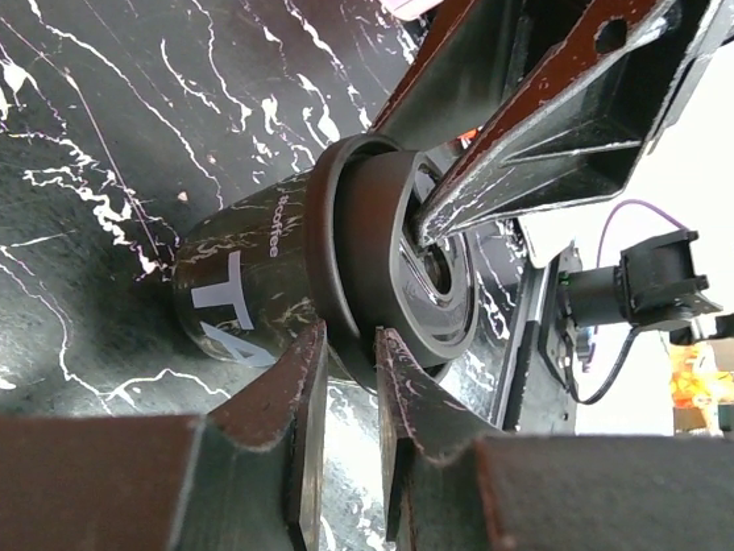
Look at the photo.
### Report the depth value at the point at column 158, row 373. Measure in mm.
204 mm

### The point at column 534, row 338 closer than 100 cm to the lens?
yes

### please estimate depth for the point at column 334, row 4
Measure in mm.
349 mm

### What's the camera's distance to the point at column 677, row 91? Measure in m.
0.165 m

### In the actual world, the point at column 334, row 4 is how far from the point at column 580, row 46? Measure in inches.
9.9 in

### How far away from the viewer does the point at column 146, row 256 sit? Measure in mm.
210 mm

